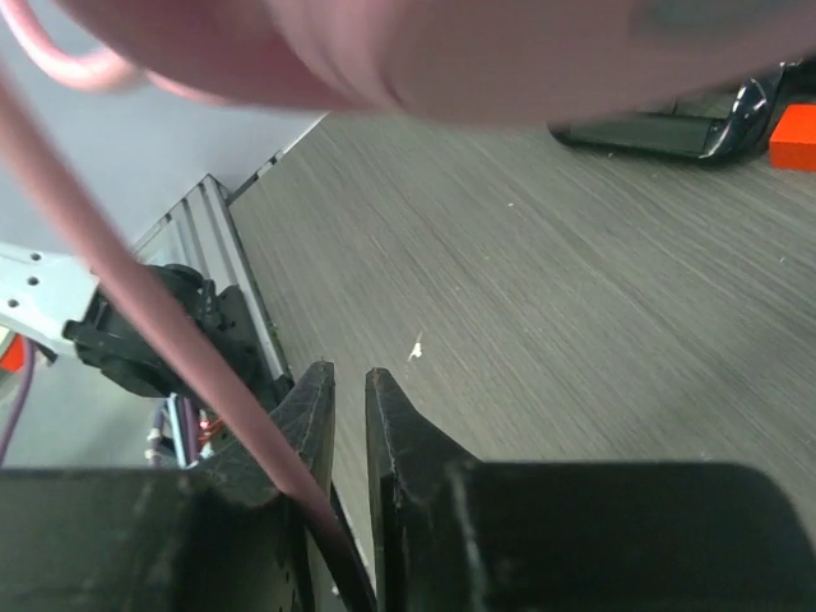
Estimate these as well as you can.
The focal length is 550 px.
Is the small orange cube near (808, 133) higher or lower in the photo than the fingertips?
In the photo, the small orange cube near (808, 133) appears higher than the fingertips.
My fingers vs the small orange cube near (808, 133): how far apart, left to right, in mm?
About 239 millimetres to the right.
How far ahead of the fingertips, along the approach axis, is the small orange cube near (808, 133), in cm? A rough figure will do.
The small orange cube near (808, 133): 17 centimetres.
